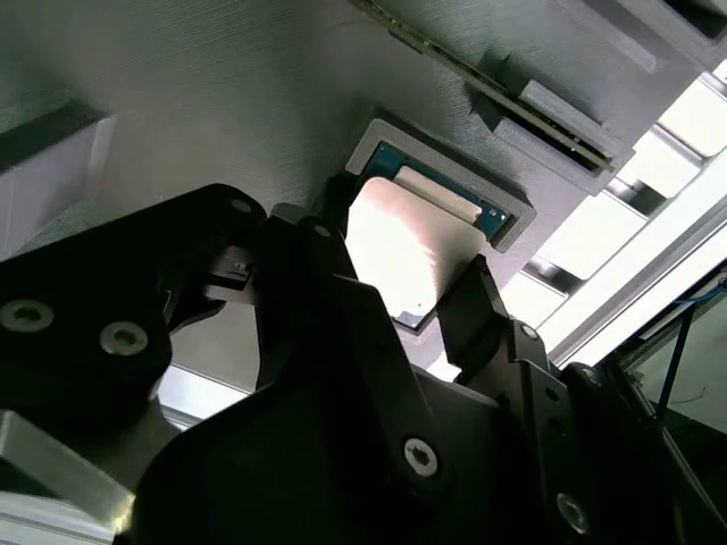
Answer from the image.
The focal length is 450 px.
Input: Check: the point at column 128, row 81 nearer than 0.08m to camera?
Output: No
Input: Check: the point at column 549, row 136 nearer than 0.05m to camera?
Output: No
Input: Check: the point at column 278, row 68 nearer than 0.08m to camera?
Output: No
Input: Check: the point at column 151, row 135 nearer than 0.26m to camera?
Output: Yes
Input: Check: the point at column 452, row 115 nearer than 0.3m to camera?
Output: Yes
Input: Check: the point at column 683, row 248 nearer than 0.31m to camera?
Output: Yes
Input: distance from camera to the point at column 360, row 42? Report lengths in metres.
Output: 0.12
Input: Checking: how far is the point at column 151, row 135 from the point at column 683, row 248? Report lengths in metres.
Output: 0.19
